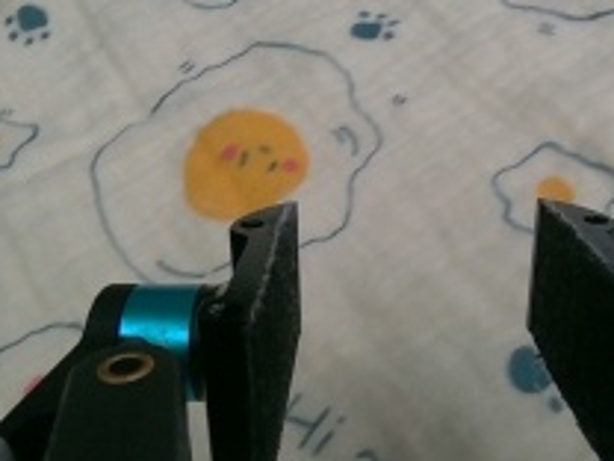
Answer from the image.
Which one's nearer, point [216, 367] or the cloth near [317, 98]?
Point [216, 367].
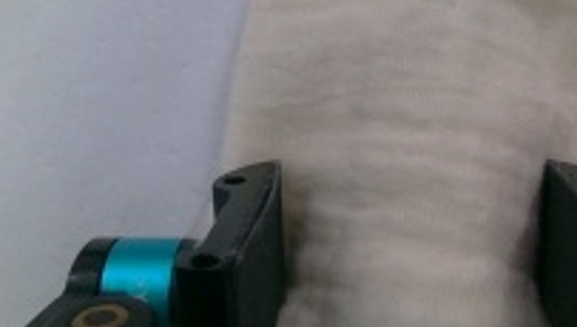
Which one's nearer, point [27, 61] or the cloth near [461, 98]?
The cloth near [461, 98].
